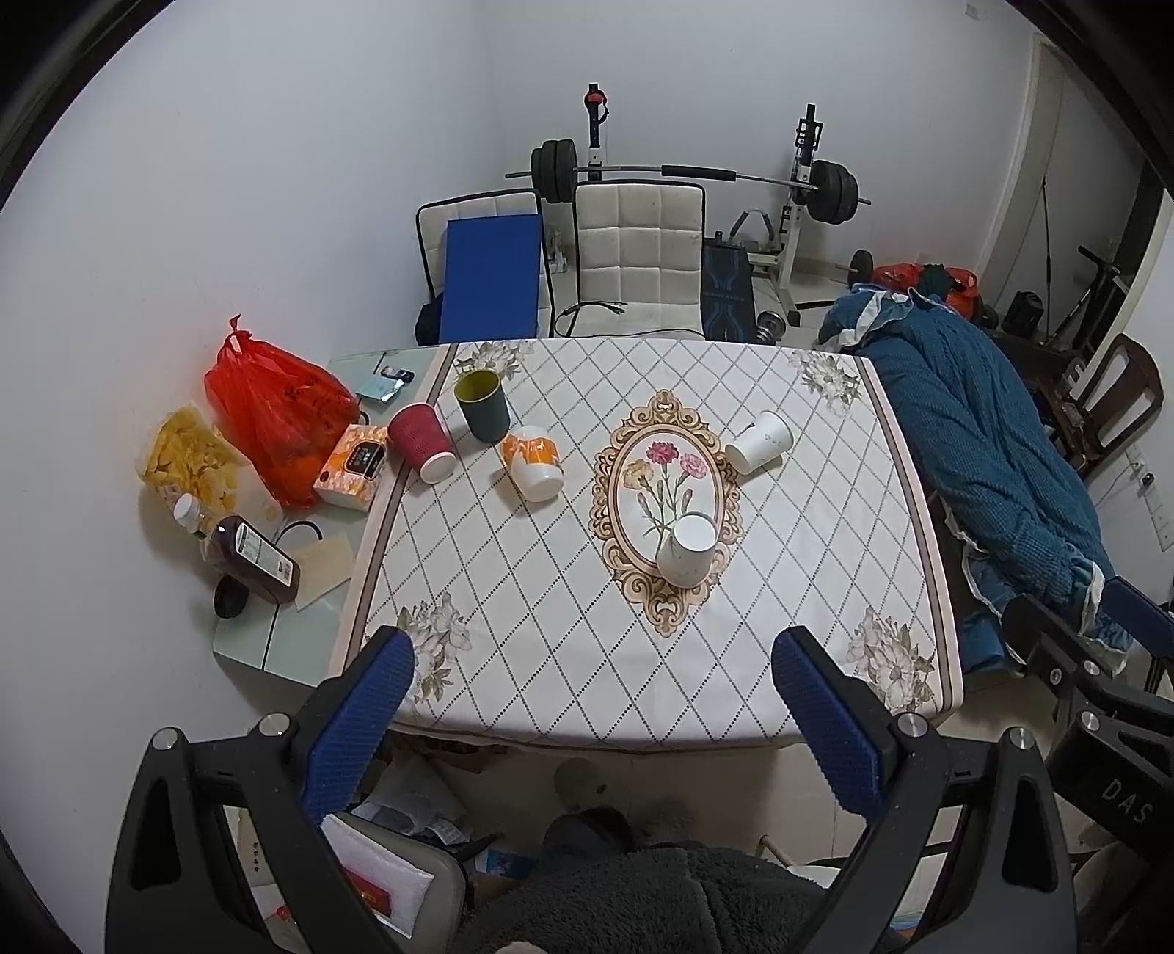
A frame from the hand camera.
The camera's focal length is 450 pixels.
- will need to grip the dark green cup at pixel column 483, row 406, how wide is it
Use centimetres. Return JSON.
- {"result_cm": 6.8}
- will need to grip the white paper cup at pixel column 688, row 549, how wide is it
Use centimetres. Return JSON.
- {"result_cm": 6.2}
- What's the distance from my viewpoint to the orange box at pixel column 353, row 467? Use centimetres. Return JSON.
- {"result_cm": 64.0}
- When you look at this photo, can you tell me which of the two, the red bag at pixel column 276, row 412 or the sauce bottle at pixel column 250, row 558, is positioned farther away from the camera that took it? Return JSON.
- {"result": "red bag"}
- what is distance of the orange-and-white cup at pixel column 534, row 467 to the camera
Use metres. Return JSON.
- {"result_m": 0.606}
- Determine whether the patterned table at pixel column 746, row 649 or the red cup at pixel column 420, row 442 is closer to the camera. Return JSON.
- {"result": "patterned table"}
